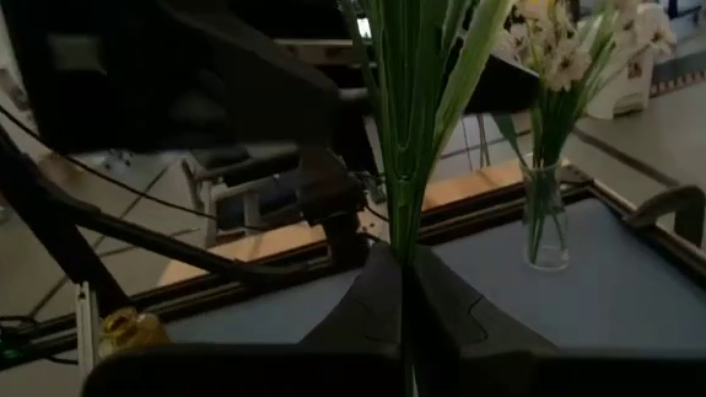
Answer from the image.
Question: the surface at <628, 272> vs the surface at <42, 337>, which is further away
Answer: the surface at <42, 337>

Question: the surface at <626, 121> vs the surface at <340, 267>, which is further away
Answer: the surface at <626, 121>

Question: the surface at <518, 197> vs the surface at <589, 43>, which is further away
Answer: the surface at <518, 197>

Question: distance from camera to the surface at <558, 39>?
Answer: ~32.5 cm

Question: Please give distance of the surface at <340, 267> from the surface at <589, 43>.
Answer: ~42.3 cm

